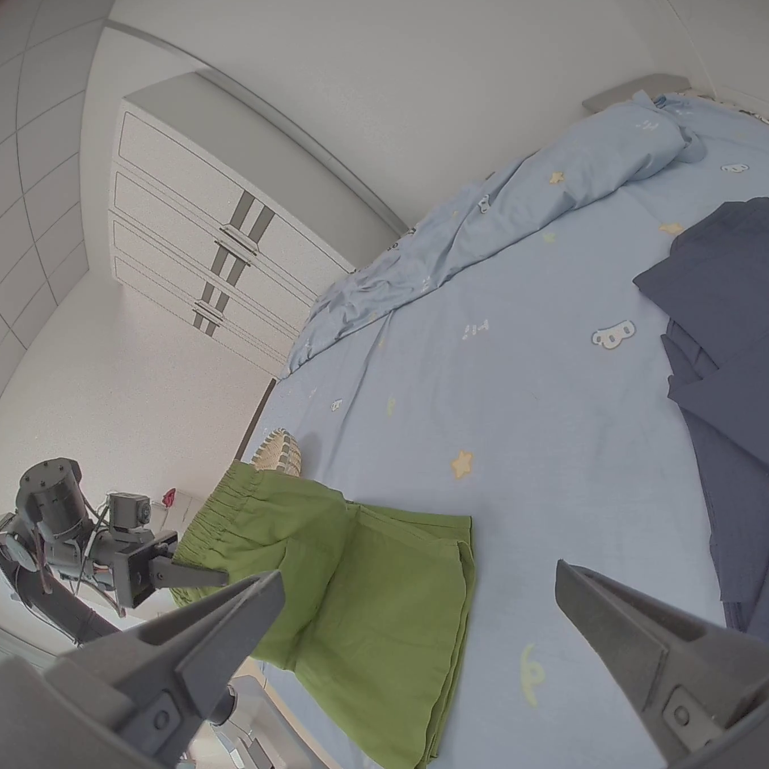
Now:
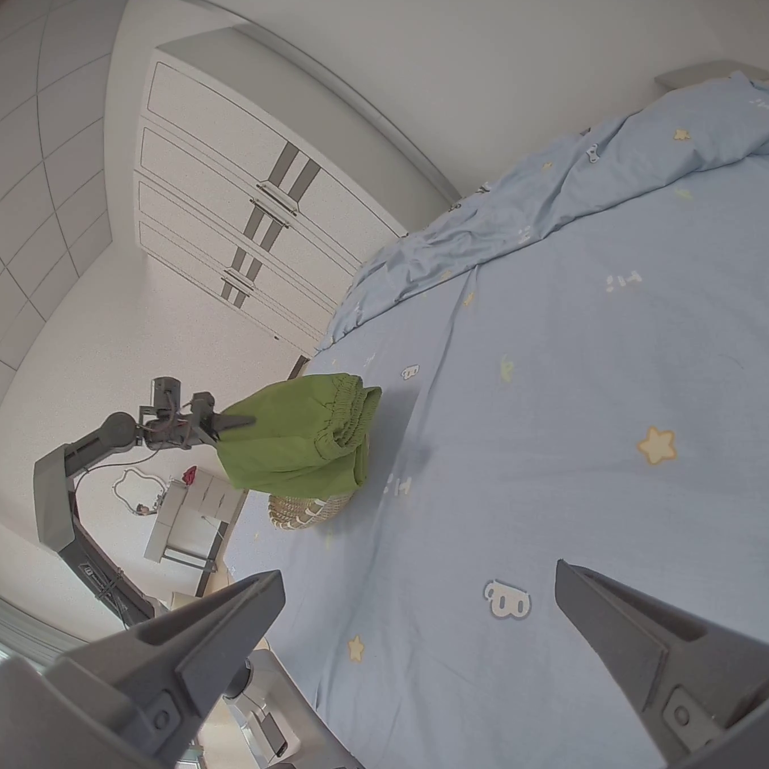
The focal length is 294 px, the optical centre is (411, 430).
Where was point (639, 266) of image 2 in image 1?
[491, 314]
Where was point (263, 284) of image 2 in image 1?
[232, 316]
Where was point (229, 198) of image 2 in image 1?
[196, 239]
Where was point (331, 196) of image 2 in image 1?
[286, 238]
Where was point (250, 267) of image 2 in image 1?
[218, 300]
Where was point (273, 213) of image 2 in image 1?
[236, 253]
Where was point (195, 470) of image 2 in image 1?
[174, 492]
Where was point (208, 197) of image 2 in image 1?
[178, 237]
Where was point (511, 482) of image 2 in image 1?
[378, 491]
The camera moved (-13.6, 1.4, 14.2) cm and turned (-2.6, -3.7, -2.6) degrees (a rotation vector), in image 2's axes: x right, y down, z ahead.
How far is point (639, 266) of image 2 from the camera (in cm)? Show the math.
Same point in image 1: (491, 314)
Lens distortion: too large to triangulate
Depth by eye ~ 29.9 cm
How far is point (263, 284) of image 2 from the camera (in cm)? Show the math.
Same point in image 1: (232, 316)
Lens distortion: too large to triangulate
Depth by eye ~ 170.6 cm
